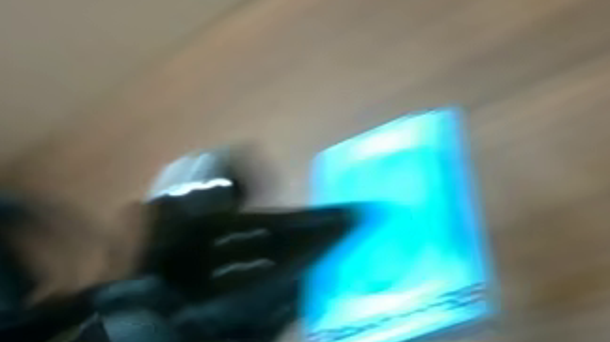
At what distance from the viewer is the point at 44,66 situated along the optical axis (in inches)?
29.98

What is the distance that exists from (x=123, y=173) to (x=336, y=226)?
58.2cm

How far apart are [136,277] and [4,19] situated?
0.494 m

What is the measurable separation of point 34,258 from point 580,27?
0.385 metres

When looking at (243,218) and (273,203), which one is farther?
(273,203)

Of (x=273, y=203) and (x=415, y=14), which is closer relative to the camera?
(x=415, y=14)

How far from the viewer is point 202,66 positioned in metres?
0.760

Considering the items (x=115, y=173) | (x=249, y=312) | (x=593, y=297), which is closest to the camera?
(x=249, y=312)

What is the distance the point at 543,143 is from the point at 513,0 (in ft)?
0.422

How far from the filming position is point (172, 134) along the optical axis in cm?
77.1

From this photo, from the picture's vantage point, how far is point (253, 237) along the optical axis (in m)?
0.296

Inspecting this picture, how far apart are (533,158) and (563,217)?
50 millimetres

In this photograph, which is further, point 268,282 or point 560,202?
point 560,202

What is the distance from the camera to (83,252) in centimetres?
84.1

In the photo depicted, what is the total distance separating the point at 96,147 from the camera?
885mm

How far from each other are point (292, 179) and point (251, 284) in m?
0.334

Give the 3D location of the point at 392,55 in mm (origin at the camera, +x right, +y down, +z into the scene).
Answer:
(82, -107, 557)

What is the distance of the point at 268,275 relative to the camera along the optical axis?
0.284 meters

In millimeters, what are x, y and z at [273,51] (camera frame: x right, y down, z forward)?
(-32, -131, 675)

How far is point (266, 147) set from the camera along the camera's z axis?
0.649 metres

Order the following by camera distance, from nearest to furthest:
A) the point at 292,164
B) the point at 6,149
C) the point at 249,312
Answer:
the point at 249,312
the point at 292,164
the point at 6,149

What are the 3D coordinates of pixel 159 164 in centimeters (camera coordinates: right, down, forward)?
(-17.1, -0.9, 77.4)

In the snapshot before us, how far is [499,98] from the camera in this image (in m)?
0.470
